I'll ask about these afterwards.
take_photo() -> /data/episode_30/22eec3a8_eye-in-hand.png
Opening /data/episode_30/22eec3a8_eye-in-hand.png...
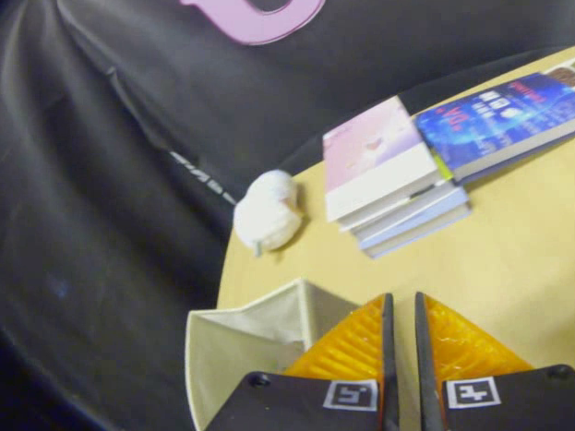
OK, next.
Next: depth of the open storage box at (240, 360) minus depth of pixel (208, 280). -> around -44.9 cm
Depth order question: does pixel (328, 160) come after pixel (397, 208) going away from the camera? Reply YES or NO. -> YES
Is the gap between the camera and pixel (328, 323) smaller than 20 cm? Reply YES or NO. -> NO
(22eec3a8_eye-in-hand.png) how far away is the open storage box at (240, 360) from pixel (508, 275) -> around 36.4 cm
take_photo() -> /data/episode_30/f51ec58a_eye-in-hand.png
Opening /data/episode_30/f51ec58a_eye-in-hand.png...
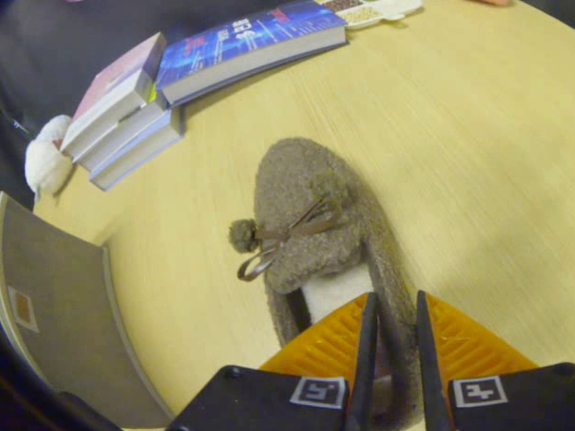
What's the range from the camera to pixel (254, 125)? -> around 35.6 cm
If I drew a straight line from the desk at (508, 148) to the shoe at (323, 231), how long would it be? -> around 20.2 cm
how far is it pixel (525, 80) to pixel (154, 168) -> around 50.4 cm
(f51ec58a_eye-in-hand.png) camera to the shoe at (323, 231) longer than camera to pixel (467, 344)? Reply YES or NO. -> YES
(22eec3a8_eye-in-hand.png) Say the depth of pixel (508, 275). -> around 28.1 cm
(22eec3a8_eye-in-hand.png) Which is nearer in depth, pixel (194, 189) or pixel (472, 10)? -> pixel (472, 10)
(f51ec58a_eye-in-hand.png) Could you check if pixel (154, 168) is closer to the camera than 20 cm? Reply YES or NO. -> NO
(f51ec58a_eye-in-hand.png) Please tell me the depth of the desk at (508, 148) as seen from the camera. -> around 22.0 cm
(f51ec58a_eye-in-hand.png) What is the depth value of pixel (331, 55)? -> around 37.2 cm
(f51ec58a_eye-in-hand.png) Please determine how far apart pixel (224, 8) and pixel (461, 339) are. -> around 86.1 cm
